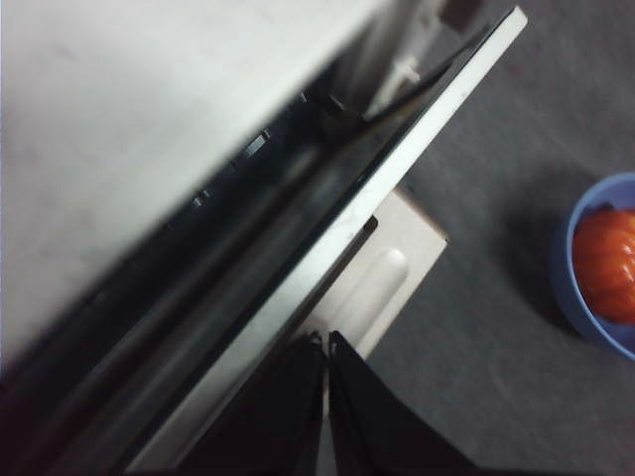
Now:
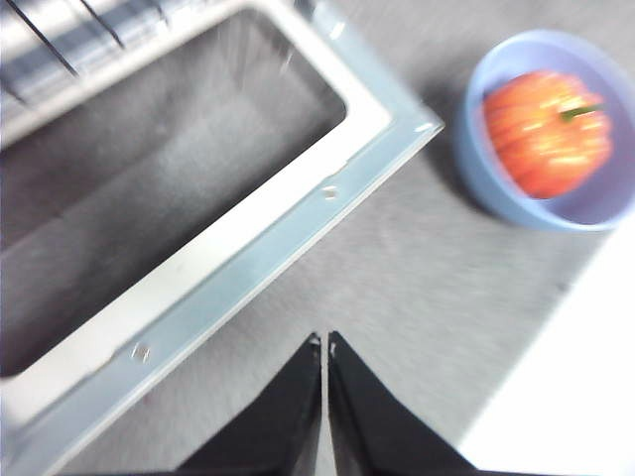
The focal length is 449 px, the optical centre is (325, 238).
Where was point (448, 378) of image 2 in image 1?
out of view
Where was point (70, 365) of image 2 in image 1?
out of view
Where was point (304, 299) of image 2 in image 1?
hidden
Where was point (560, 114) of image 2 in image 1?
out of view
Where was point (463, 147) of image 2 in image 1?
[563, 294]
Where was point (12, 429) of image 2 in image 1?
out of view
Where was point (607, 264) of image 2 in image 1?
out of view
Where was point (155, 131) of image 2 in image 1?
hidden
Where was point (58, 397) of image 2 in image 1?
out of view
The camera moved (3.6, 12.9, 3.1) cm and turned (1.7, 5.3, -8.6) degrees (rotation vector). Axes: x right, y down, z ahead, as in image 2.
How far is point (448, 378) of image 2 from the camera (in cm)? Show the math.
In image 1: out of view, so can't triangulate
Estimated depth ≈ 28.2 cm
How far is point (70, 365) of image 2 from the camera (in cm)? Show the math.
In image 1: out of view, so can't triangulate
Estimated depth ≈ 19.2 cm
